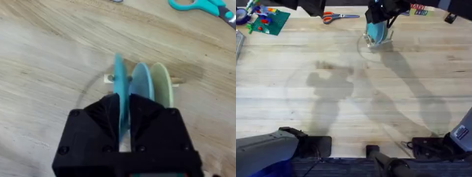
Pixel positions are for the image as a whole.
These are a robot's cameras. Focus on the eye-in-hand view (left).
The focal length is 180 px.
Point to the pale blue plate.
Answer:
(141, 86)

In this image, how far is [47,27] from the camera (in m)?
0.315

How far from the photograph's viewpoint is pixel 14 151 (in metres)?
0.312

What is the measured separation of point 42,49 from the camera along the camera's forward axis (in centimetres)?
31.4

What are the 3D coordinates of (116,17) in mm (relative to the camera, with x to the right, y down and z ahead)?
(-3, -124, 314)

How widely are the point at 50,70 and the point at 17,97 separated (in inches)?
2.81

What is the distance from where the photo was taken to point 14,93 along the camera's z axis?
0.314m

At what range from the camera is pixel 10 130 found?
31.3cm

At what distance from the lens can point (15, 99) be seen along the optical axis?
1.028 feet

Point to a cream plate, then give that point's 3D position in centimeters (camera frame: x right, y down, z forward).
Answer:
(161, 88), at (5.3, 0.0, 21.9)

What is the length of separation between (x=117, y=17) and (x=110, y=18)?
13 millimetres

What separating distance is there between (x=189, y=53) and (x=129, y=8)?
134mm

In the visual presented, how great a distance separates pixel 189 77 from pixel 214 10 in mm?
123

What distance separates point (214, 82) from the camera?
313 mm

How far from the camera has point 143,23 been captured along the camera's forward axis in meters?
0.314

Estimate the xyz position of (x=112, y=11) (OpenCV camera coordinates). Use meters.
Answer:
(-0.010, -0.135, 0.314)
